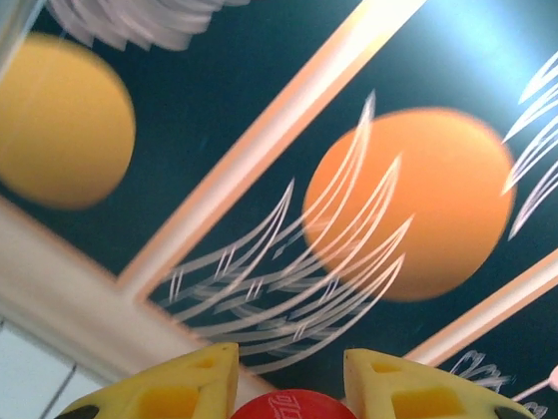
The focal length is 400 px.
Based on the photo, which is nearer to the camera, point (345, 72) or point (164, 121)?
point (345, 72)

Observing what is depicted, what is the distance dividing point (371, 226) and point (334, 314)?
0.424 ft

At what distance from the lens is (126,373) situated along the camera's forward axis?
53.8cm

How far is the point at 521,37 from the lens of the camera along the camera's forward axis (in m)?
0.364

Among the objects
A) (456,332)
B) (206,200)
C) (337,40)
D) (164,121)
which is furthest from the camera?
(456,332)

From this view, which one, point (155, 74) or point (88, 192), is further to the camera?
point (88, 192)

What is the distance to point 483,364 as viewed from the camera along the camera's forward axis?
0.519 meters

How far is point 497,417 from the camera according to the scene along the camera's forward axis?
0.060 m

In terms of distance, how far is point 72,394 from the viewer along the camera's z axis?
0.465 metres

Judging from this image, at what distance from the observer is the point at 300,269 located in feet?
1.553

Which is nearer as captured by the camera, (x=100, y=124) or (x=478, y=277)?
(x=100, y=124)

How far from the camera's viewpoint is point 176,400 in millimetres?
70

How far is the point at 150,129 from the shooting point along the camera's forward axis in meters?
0.414

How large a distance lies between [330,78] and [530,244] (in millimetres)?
298

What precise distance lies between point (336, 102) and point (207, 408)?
367 mm

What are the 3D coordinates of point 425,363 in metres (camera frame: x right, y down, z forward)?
(0.198, 0.208, 0.523)

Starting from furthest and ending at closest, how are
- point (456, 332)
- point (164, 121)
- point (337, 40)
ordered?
point (456, 332), point (164, 121), point (337, 40)

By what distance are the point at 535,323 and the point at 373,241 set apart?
24.2 centimetres

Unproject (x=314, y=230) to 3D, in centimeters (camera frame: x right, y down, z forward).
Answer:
(4.1, 2.5, 45.2)

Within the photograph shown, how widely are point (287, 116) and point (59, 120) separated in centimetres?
23.9

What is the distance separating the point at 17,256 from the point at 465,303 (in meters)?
0.557

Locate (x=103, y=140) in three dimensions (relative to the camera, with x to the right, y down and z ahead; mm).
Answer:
(-187, -74, 421)

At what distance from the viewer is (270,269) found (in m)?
0.475
